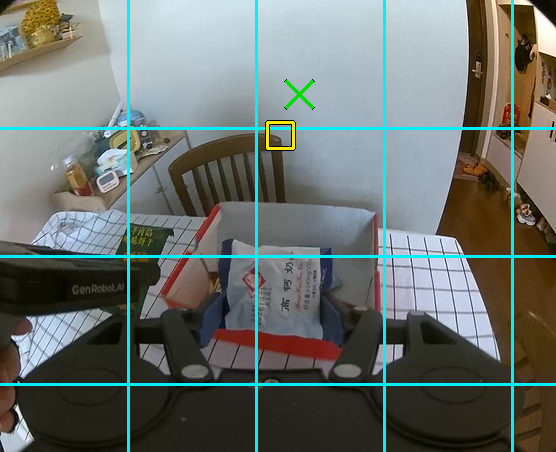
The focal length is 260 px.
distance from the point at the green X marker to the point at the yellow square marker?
0.210 m.
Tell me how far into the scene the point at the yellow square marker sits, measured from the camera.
1.071 m.
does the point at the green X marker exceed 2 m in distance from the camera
No.
